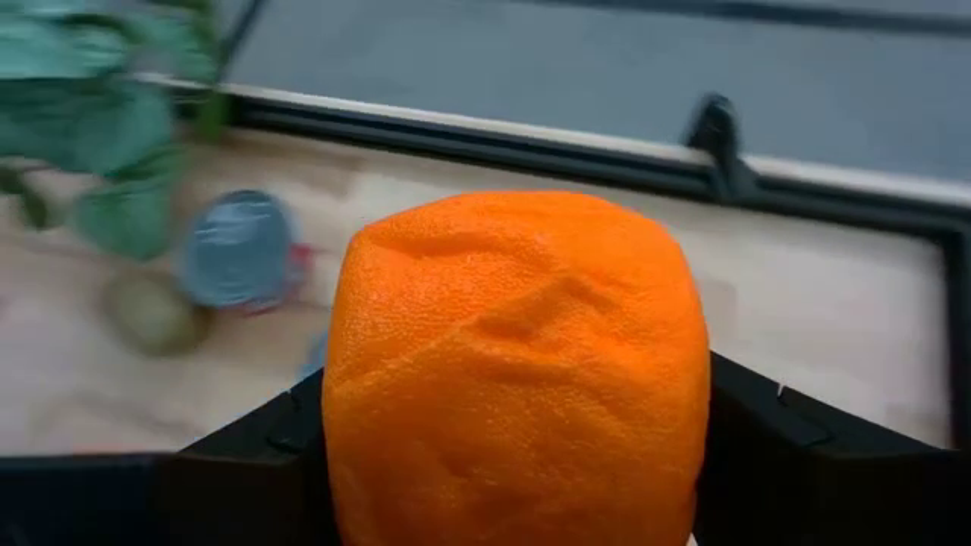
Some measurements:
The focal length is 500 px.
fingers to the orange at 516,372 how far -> 4.3 cm.
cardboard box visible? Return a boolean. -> False
